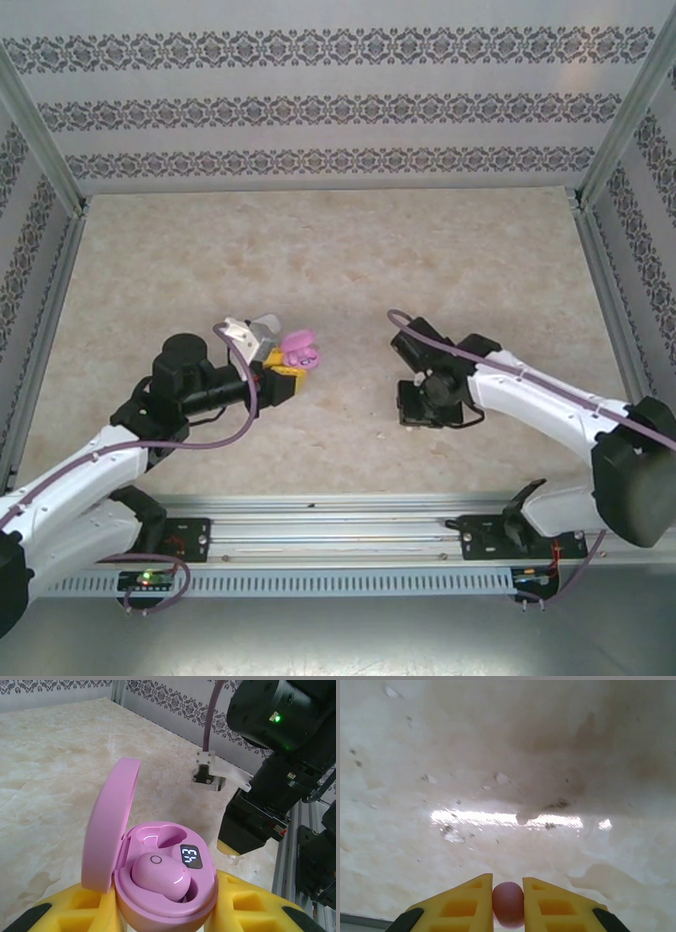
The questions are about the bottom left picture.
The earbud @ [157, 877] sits 7 cm from the camera.
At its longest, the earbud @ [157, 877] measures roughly 2 cm.
